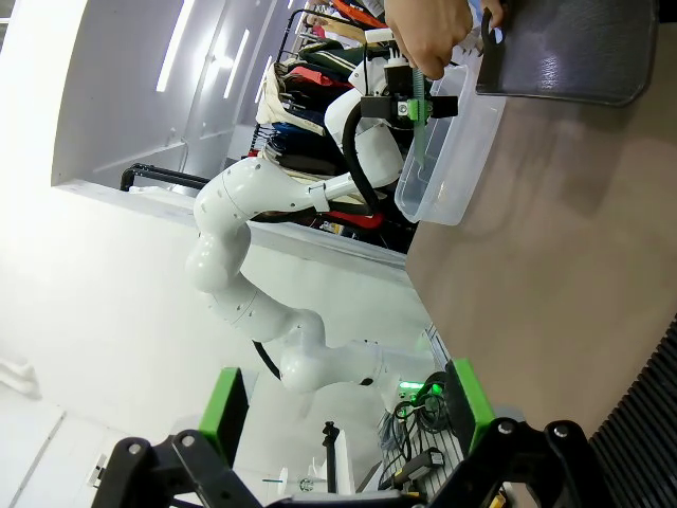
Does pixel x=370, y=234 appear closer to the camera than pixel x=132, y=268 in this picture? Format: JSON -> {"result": false}
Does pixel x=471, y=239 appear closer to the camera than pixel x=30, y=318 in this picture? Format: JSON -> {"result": true}
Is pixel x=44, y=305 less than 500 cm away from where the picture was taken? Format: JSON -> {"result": true}
